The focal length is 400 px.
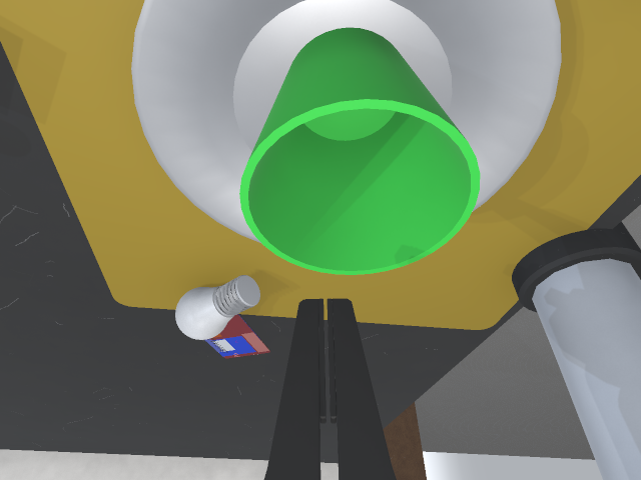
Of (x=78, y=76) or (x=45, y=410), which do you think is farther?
(x=45, y=410)

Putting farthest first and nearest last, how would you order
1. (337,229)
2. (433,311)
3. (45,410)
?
(45,410)
(433,311)
(337,229)

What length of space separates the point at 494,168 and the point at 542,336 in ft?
8.588

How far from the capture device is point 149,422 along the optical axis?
0.615 m

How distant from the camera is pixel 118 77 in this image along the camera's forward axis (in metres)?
0.199

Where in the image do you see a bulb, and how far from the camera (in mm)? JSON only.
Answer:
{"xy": [214, 307], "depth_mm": 305}

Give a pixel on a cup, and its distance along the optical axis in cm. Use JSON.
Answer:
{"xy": [357, 162], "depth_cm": 21.0}

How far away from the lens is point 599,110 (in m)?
0.215

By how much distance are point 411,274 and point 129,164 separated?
0.720 feet

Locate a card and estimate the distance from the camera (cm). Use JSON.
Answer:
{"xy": [237, 340], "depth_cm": 41.0}

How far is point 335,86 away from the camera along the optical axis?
125 millimetres

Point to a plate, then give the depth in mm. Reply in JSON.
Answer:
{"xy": [250, 49], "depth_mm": 185}

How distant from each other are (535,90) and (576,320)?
0.163m

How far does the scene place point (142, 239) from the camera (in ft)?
0.956

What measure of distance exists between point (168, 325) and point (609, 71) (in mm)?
383

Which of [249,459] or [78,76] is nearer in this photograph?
[78,76]

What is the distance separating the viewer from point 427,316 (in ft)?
1.243

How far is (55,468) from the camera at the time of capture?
2.379ft

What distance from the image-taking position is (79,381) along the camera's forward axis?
0.491 m

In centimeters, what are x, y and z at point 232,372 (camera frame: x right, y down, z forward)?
(-10.3, 15.6, 47.5)

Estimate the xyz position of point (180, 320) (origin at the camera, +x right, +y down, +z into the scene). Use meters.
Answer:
(-0.108, 0.062, 0.312)
